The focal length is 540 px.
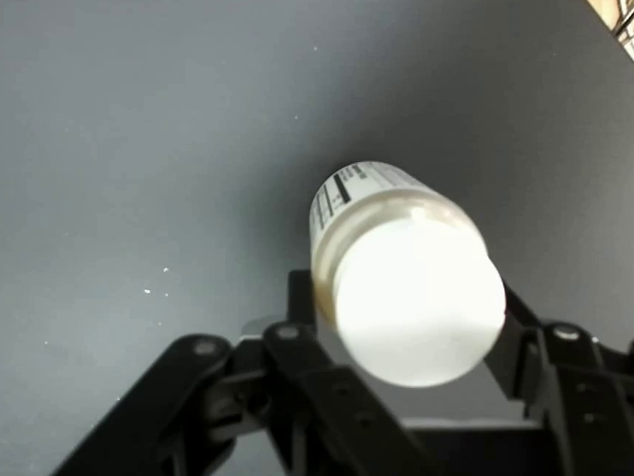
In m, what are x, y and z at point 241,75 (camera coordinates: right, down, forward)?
(-0.030, -0.065, 0.213)

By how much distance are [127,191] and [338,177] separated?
8.9cm

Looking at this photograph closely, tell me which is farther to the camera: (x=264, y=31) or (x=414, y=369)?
(x=264, y=31)

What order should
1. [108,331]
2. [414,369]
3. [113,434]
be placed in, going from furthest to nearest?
[108,331]
[414,369]
[113,434]

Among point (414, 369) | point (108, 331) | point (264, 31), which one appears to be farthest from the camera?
point (108, 331)

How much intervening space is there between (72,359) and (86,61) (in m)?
0.129

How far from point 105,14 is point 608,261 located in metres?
0.235

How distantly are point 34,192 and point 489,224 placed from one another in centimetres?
19.2

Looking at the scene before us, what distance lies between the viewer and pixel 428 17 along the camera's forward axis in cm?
21.3

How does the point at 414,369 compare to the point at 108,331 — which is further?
the point at 108,331

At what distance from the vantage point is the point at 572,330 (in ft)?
0.421

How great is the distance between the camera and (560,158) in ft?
0.757

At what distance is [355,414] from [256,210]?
14.8 centimetres

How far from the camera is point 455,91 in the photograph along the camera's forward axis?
0.724 feet

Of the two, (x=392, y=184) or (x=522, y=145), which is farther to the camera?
(x=522, y=145)

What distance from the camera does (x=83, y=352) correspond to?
0.783ft

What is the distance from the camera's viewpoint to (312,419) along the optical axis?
0.094 metres

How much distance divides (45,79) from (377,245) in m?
0.157

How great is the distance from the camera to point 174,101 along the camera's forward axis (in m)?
0.214

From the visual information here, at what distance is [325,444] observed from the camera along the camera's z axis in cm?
8.9

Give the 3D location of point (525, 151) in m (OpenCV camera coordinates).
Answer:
(0.087, -0.036, 0.229)

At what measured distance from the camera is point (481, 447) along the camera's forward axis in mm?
92

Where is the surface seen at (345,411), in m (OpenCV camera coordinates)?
(0.005, 0.029, 0.090)
